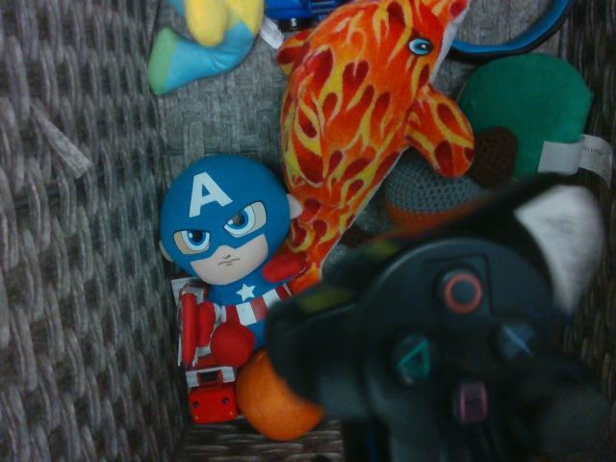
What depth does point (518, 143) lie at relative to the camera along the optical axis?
417 mm

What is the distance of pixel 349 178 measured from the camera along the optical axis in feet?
1.415

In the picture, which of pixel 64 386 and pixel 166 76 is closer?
pixel 64 386

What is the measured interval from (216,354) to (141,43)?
0.246m

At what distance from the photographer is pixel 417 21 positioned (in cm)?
39.7

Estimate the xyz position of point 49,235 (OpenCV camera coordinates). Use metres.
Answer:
(-0.140, 0.006, 0.317)

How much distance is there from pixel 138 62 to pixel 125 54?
0.071ft

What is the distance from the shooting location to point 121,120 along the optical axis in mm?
412

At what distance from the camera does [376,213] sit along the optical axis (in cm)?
50.1

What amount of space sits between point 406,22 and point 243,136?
0.536ft

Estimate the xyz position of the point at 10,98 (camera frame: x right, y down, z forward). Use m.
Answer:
(-0.146, -0.062, 0.288)

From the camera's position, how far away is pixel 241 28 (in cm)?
43.1

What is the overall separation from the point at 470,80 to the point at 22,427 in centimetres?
36.8

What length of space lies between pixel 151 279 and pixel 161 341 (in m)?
0.053

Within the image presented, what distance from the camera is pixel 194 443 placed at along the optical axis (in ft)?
1.575

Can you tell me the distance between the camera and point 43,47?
0.319m

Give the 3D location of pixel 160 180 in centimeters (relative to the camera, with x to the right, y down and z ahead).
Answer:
(-12.2, -3.7, 48.1)

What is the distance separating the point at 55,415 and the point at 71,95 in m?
0.180

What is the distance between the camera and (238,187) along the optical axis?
42.7 centimetres
